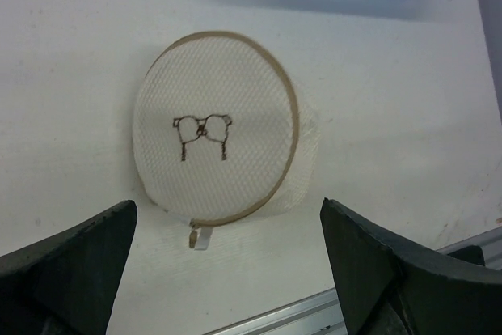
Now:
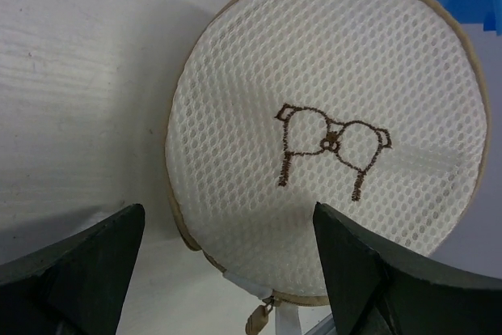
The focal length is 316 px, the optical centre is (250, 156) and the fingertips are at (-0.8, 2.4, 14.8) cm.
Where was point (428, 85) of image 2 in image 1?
[246, 81]
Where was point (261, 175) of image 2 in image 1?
[173, 158]
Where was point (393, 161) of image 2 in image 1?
[238, 131]
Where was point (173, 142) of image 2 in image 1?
[135, 153]
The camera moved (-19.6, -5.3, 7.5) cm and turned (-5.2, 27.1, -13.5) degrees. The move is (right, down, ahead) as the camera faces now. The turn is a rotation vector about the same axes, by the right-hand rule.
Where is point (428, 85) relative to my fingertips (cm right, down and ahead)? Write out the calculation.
In image 1: (246, 81)
Lens distortion: small
Corrected for the turn = (246, 81) rotated by (5.2, -27.1, 13.5) degrees = (108, 21)
Shift in x = 108 − 428 = -320 px
Pixels from centre = 108 − 250 = -142 px
Depth = (focal length × move right − pixels from centre × move ahead) ÷ shift = (316 × (-19.6) − (-142) × 7.5) ÷ (-320) = (-6193.6 − (-1065)) ÷ (-320) = -5128.6 ÷ (-320) = 16.0 cm
Right of the camera = (x − centre x) × depth ÷ focal length = (428 − 250) × 16.0 ÷ 316 = 9.0 cm
Down from the camera = (y − centre y) × depth ÷ focal length = (85 − 156) × 16.0 ÷ 316 = -3.6 cm
From the fingertips = (right, down, depth) − fingertips = (9.0, -3.6, 16.0) − (-0.8, 2.4, 14.8) = (9.8, -6.0, 1.2) cm
Between the fingers? no
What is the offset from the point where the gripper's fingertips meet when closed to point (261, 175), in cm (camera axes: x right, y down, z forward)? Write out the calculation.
In image 1: (173, 158)
Lens distortion: small
Corrected for the turn = (173, 158) rotated by (5.2, -27.1, 13.5) degrees = (-16, 81)
Shift in x = -16 − 261 = -277 px
Pixels from centre = -16 − 250 = -266 px
Depth = (focal length × move right − pixels from centre × move ahead) ÷ shift = (316 × (-19.6) − (-266) × 7.5) ÷ (-277) = (-6193.6 − (-1995)) ÷ (-277) = -4198.6 ÷ (-277) = 15.2 cm
Right of the camera = (x − centre x) × depth ÷ focal length = (261 − 250) × 15.2 ÷ 316 = 0.5 cm
Down from the camera = (y − centre y) × depth ÷ focal length = (175 − 156) × 15.2 ÷ 316 = 0.9 cm
From the fingertips = (right, down, depth) − fingertips = (0.5, 0.9, 15.2) − (-0.8, 2.4, 14.8) = (1.3, -1.5, 0.4) cm
Between the fingers? maybe
